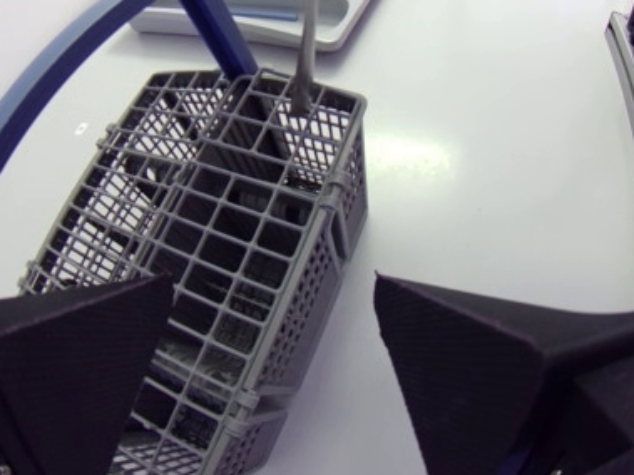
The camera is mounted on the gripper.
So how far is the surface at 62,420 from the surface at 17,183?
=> ~48.2 centimetres
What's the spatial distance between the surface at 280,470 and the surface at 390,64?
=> ~36.9 centimetres
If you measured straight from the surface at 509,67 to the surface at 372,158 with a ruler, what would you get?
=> ~18.6 centimetres
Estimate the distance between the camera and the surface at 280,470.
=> ~22.4 centimetres
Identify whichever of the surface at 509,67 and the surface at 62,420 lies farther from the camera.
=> the surface at 509,67
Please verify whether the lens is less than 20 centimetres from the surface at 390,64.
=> no
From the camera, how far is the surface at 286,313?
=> ~15.7 centimetres
